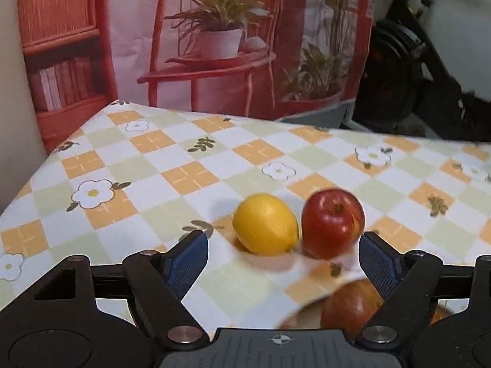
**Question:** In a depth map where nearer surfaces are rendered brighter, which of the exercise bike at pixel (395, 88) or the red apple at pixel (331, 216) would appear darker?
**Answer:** the exercise bike

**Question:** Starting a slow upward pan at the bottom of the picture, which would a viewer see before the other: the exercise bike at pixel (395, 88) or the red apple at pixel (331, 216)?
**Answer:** the red apple

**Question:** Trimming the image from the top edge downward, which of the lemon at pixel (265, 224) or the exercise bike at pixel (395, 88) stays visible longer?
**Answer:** the lemon

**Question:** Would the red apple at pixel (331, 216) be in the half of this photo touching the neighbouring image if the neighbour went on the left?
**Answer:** no

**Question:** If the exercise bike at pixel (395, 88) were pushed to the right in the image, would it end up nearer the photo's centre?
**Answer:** no

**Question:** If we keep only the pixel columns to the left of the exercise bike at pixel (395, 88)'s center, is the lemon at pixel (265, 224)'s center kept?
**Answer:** yes

